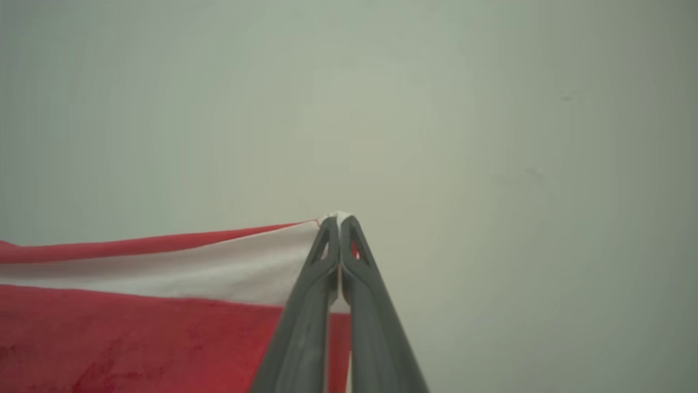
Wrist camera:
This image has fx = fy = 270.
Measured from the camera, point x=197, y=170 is 53.2 cm away.
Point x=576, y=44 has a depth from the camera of 44.3 cm.
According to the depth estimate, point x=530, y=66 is 45.4 cm from the camera.
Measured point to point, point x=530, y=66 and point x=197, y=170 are 62.5 cm apart.
